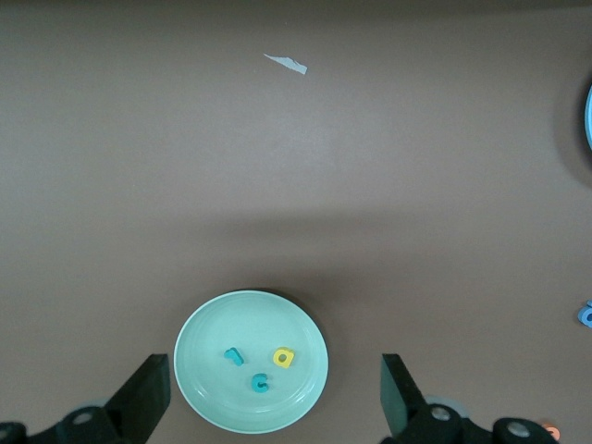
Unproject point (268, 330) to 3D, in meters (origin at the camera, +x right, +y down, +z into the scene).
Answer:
(-0.040, 0.138, 0.473)

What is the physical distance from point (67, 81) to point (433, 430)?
519 mm

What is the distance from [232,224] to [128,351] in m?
0.23

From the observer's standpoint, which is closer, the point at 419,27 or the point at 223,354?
the point at 419,27

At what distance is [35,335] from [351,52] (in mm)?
552

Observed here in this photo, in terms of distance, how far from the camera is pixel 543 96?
0.44 m

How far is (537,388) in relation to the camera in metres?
0.49

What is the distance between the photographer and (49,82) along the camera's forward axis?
43.4cm

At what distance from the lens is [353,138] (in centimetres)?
44.4

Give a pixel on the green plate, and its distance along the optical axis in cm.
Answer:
[232, 323], 47.1 cm

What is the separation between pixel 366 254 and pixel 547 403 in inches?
13.07

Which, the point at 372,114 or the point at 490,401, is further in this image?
the point at 490,401

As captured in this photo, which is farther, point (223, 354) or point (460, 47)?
point (223, 354)

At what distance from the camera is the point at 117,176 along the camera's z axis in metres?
0.45

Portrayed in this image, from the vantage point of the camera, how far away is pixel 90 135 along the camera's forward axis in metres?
0.44

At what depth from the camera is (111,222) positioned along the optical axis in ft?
1.50

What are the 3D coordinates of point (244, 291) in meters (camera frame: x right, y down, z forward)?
(-0.067, 0.082, 0.446)

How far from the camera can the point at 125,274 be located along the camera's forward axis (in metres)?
0.47
